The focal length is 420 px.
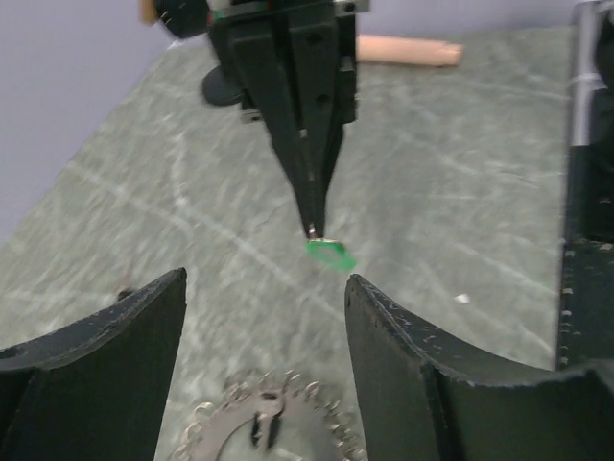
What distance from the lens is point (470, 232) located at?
41.9 cm

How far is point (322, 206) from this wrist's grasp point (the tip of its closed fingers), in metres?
0.110

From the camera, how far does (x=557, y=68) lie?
20.62 inches

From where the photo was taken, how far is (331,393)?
358mm

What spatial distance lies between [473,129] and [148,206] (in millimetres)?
426

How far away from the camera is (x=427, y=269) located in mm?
406

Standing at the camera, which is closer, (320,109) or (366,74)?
(320,109)

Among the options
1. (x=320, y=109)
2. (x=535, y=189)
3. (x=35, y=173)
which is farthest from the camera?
(x=35, y=173)

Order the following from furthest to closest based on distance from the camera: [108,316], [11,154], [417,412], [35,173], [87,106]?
[87,106], [35,173], [11,154], [108,316], [417,412]

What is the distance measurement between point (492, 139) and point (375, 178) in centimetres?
13.7

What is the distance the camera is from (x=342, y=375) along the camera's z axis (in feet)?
1.197

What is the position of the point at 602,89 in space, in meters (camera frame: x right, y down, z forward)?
(0.326, -0.155, 0.475)

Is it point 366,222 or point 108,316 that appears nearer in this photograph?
point 108,316

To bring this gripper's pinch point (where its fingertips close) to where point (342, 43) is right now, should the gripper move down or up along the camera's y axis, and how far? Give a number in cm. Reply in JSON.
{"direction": "up", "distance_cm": 12.4}

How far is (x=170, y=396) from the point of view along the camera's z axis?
38.8cm

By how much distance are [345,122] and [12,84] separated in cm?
56.0

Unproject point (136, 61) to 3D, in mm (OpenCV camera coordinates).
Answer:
(-328, -325, 777)

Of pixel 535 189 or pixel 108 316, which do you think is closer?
pixel 108 316

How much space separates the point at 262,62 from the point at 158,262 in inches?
13.77

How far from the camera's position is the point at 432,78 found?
1.869 feet

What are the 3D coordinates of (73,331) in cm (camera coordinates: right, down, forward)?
(-5.1, 2.2, 8.7)

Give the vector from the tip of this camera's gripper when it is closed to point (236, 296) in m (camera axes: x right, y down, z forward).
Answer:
(-0.060, 0.052, 0.290)

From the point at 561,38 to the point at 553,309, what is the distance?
0.392 m

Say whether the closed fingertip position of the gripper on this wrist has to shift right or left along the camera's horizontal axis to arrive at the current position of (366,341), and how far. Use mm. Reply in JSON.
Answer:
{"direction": "right", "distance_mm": 32}

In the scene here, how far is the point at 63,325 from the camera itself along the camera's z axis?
47.0 cm

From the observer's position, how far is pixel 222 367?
1.293ft

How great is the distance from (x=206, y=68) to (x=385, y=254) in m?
0.512
